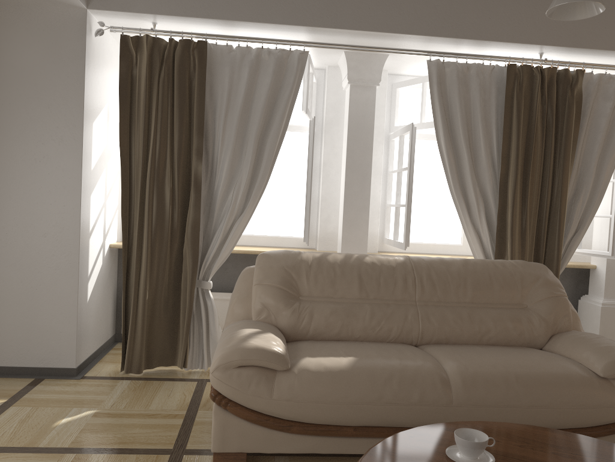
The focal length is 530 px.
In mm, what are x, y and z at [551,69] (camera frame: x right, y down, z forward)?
(1676, -1107, 3657)

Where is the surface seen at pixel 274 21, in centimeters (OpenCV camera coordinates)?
(-21, -132, 338)

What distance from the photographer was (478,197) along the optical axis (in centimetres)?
371

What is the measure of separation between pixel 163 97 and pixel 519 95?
2.38 m

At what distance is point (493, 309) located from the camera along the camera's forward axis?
2937 mm

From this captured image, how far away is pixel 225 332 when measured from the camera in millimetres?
2633

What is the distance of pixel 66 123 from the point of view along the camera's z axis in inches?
130

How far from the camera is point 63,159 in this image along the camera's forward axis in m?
3.32

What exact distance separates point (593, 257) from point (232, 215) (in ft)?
9.77

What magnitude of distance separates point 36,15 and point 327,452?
301 centimetres

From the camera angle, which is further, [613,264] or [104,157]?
[613,264]

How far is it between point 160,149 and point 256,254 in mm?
1109

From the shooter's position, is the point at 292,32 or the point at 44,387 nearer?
the point at 44,387

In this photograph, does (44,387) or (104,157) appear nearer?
(44,387)

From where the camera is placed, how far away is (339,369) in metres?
2.34

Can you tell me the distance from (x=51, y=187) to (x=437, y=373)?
8.31 feet

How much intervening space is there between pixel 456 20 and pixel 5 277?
330cm

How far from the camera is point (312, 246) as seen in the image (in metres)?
4.49

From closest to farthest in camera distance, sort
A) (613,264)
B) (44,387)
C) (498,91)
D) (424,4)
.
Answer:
(44,387) → (424,4) → (498,91) → (613,264)

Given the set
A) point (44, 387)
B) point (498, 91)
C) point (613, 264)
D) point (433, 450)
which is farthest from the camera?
point (613, 264)

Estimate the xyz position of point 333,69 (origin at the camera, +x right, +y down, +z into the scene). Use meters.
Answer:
(0.21, -1.31, 4.31)

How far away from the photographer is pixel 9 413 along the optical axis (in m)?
2.79

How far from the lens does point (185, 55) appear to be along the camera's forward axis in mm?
3455
